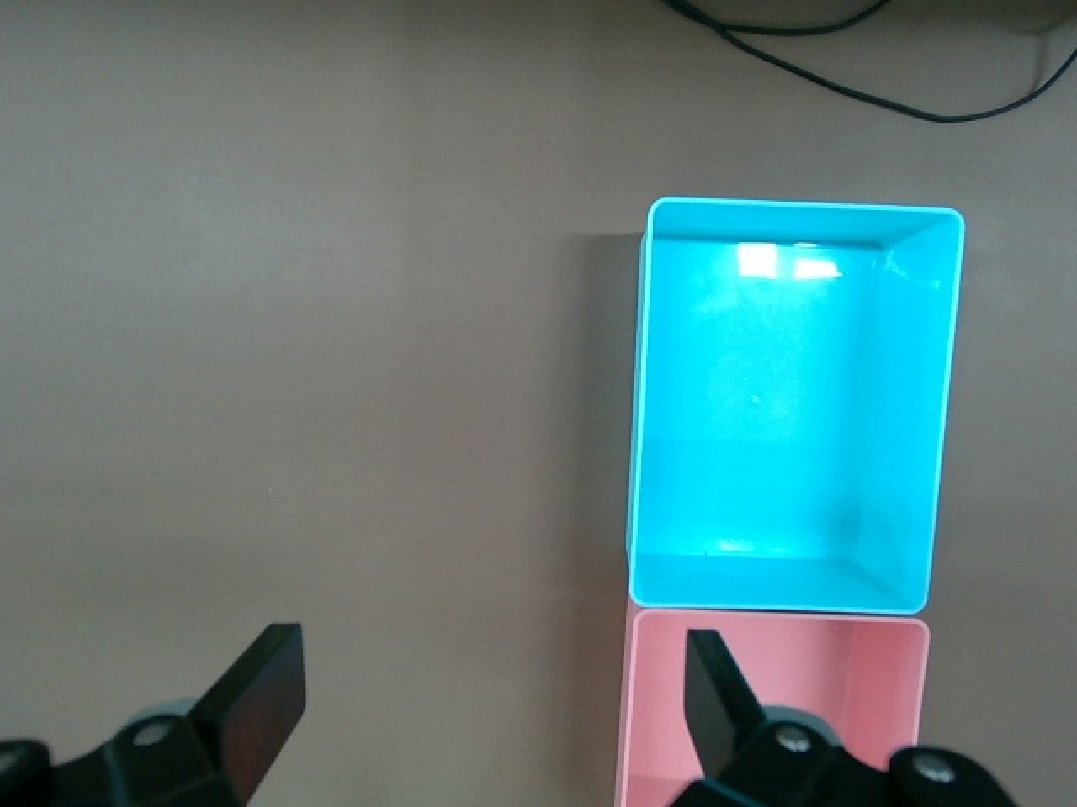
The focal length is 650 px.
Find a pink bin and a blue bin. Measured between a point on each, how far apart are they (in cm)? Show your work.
Pink bin: pixel (850, 671), depth: about 62.2 cm
Blue bin: pixel (795, 343), depth: about 59.7 cm
Offset across the image: about 32.0 cm
Depth offset = 62.2 - 59.7 = 2.5 cm
Distance = sqrt(offset across the image^2 + depth offset^2) = sqrt(32.0^2 + 2.5^2) = 32.1 cm
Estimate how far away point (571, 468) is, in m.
0.608
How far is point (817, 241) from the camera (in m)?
0.584
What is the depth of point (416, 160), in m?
0.582
